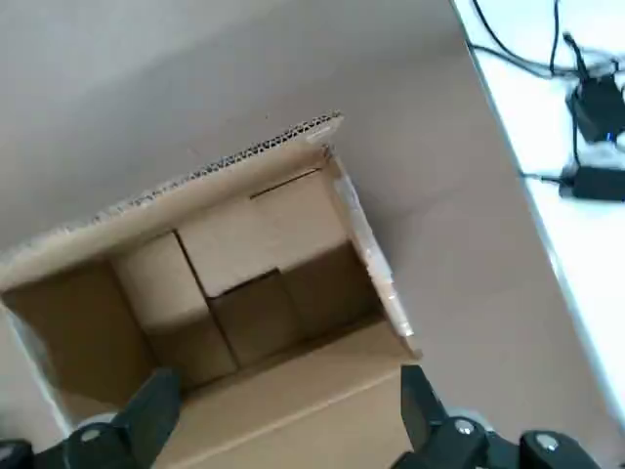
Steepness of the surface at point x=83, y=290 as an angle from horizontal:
85 deg
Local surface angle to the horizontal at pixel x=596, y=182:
6 deg
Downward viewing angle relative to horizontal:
85 deg
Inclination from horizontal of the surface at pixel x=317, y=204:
2 deg
